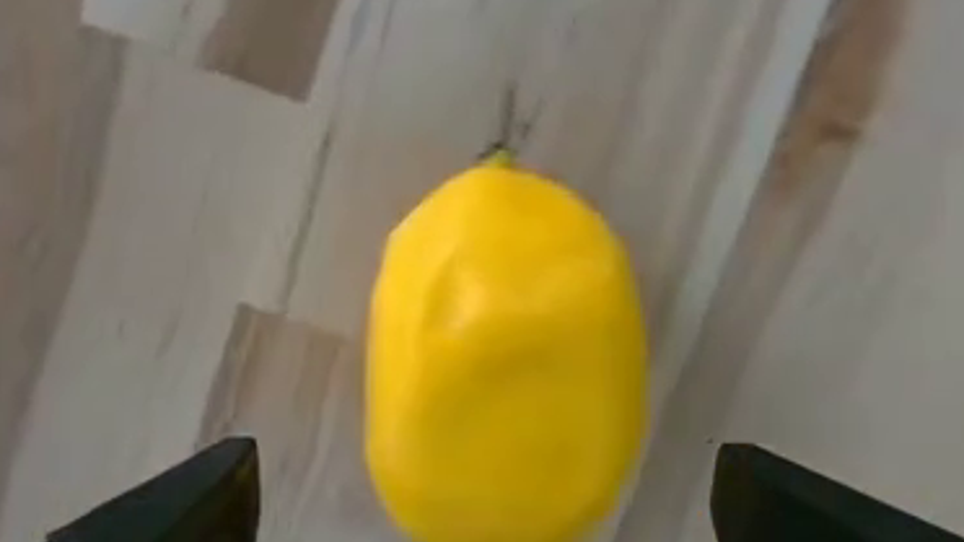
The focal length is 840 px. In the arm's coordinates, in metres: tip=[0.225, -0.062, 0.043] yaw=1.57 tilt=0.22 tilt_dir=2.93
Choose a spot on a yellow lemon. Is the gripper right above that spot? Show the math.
Yellow lemon: pixel (506, 369)
Where the gripper would land: (491, 450)
Gap right in the image: about 0.002 m
Gap up in the image: about 0.012 m
Image right, in the arm's axes = (cos(yaw), sin(yaw)) = (cos(1.57), sin(1.57)) = (0.001, 1.000)
Image up, in the arm's axes = (-sin(yaw), cos(yaw)) = (-1.000, 0.001)
Move = gap right * image right + gap up * image up = 0.002 * (0.001, 1.000) + 0.012 * (-1.000, 0.001) = (-0.012, 0.002) m
Goal = tip + move = (0.225, -0.062) + (-0.012, 0.002) = (0.213, -0.060) m
Length of the move = sqrt((-0.012)^2 + 0.002^2) = 0.012 m
Lined up (within 0.02 m)? 0.012 < 0.02, so yes
